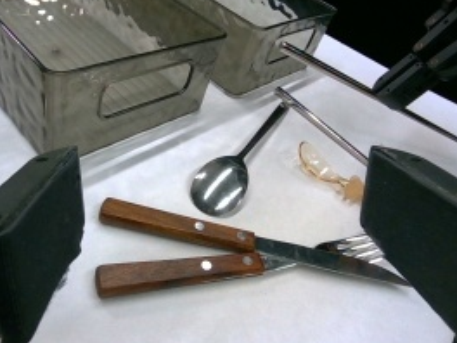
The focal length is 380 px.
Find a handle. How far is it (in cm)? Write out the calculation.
Location: (144, 276)
Endpoints: (95, 282), (262, 263)
Size in pixels = √((262 - 95)² + (282 - 263)²) = 168 px
Physical size ≈ 9.7 cm
Distance = focal length × physical size / size in pixels = 380 × 9.7 / 168 = 21.9 cm
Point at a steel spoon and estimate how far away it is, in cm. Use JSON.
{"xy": [220, 181], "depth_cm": 26.9}
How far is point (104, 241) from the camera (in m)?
0.22
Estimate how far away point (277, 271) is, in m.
0.24
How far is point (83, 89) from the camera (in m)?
0.22
